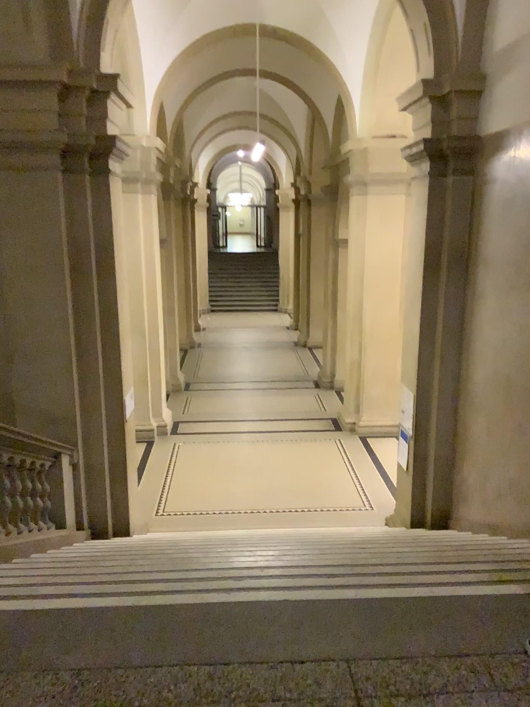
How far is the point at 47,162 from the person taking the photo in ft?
15.9

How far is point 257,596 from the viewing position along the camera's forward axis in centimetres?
204

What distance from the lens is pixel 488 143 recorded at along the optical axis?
475 cm

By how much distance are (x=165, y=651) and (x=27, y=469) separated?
280 cm

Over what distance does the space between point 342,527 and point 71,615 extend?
337 centimetres

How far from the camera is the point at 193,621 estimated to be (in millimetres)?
1917

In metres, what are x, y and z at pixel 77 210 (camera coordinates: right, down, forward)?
(-1.59, -1.16, 4.97)

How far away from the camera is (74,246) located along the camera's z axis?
4.97 m

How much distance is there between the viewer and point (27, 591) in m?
2.09

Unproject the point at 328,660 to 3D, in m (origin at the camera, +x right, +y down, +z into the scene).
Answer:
(0.19, 0.94, 1.75)

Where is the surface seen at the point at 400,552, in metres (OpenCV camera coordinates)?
(0.70, 1.06, 3.00)

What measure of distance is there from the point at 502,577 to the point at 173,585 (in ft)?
4.25

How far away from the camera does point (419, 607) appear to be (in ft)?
6.48

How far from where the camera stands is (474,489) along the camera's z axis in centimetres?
493

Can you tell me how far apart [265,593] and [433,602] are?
1.90 ft

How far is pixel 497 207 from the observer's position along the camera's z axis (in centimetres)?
467

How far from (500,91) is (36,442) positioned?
439 cm
